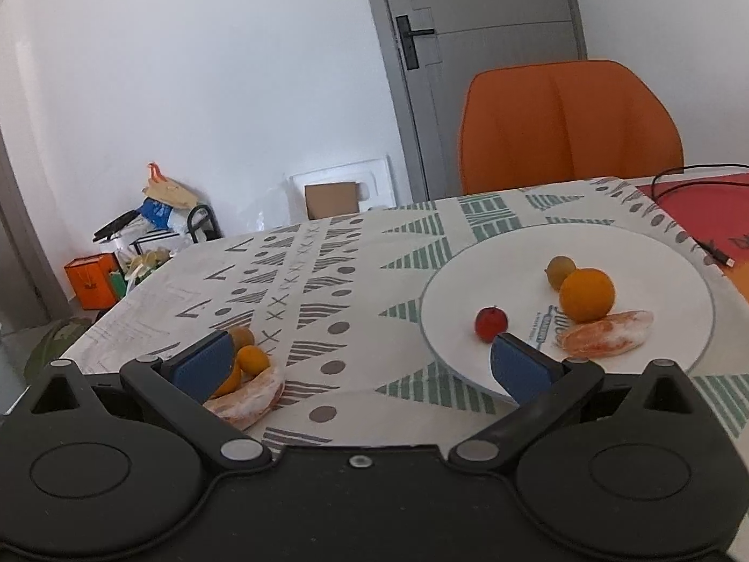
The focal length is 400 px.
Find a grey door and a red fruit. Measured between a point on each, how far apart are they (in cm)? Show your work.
Grey door: pixel (479, 34), depth ≈ 145.2 cm
Red fruit: pixel (492, 323), depth ≈ 25.9 cm
Offset across the image ≈ 98.3 cm
Depth offset = 145.2 - 25.9 = 119.3 cm
Distance = √(offset across the image² + depth offset²) = √(98.3² + 119.3²) = 154.6 cm
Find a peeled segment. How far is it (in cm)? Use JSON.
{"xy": [607, 341], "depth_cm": 20.8}
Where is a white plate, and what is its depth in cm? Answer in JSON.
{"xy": [661, 271], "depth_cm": 23.7}
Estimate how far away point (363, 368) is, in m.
0.279
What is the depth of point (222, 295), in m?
0.431
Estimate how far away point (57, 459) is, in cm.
4.2
